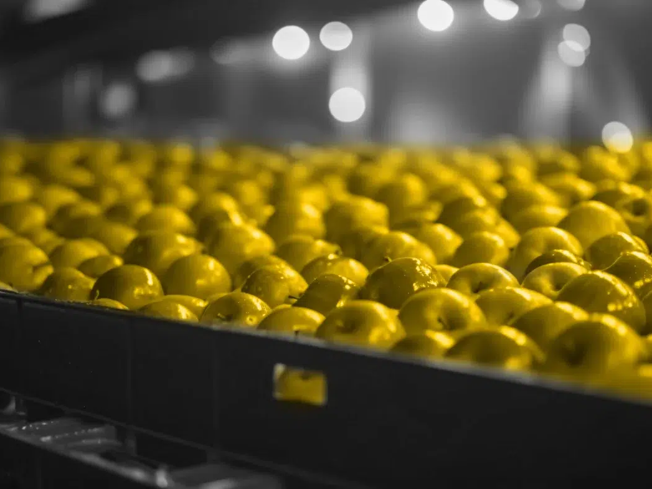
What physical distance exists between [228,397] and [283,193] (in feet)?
4.66

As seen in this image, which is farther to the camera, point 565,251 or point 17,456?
point 565,251

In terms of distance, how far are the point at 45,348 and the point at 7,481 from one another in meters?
0.18

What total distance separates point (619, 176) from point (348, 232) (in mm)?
777

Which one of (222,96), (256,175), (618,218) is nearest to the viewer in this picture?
(618,218)

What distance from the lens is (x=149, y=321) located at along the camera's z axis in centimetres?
116

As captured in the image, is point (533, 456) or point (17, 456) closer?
point (533, 456)

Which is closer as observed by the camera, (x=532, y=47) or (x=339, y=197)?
(x=339, y=197)

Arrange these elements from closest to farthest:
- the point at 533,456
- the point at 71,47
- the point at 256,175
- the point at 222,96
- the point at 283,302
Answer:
the point at 533,456 → the point at 283,302 → the point at 256,175 → the point at 71,47 → the point at 222,96

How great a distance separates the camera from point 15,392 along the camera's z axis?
1.42 metres

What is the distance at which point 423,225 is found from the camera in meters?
1.86

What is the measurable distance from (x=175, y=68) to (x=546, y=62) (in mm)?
1881

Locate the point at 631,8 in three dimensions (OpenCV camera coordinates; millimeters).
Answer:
(1213, -936, 4052)

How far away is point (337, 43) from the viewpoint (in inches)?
192

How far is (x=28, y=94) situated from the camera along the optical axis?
5143 millimetres

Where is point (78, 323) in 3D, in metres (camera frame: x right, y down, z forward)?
(-0.31, 0.10, 1.27)

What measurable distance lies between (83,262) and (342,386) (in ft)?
3.08

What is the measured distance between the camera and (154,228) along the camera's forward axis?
213 centimetres

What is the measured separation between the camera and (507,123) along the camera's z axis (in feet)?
15.0

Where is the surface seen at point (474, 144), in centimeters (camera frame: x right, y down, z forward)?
(63, -42, 432)

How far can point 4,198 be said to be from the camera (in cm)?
258

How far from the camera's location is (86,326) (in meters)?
1.26

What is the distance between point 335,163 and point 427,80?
1674 mm
